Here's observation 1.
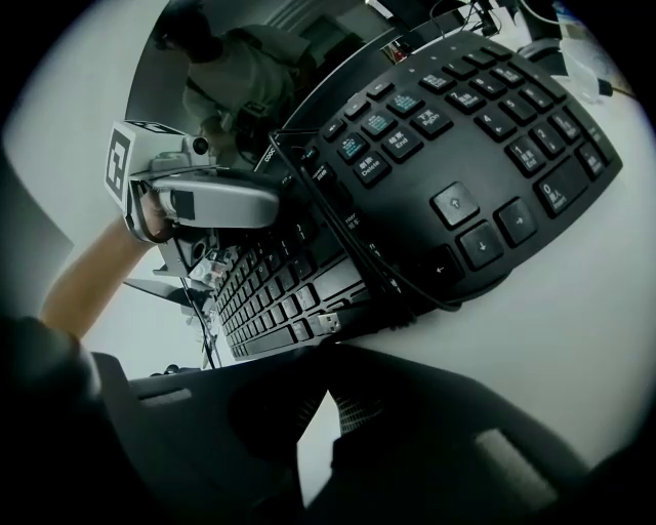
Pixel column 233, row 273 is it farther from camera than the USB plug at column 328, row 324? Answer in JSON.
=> {"value": true}
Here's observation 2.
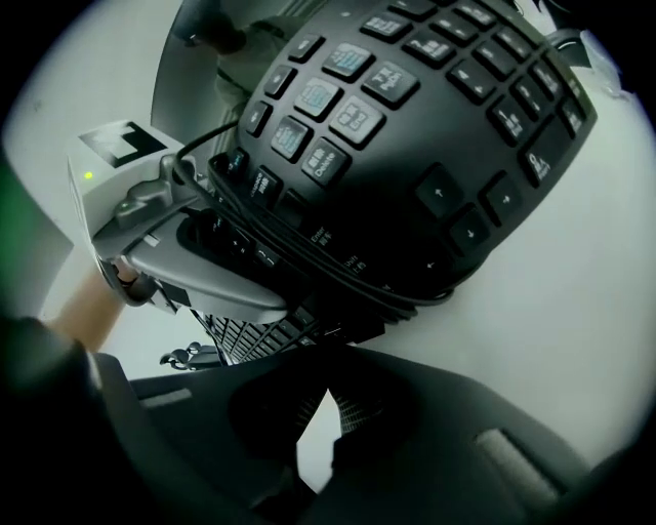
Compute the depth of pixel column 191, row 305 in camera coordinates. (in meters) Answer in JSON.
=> {"value_m": 0.072}
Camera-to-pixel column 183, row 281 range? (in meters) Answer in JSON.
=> {"value_m": 0.062}
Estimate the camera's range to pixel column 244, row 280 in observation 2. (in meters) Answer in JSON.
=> {"value_m": 0.079}
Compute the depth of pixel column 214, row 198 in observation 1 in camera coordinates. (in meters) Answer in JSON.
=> {"value_m": 0.079}
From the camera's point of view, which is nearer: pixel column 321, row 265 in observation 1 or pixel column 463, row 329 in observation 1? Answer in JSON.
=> {"value": "pixel column 463, row 329 in observation 1"}
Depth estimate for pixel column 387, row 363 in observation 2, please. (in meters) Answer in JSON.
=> {"value_m": 0.071}
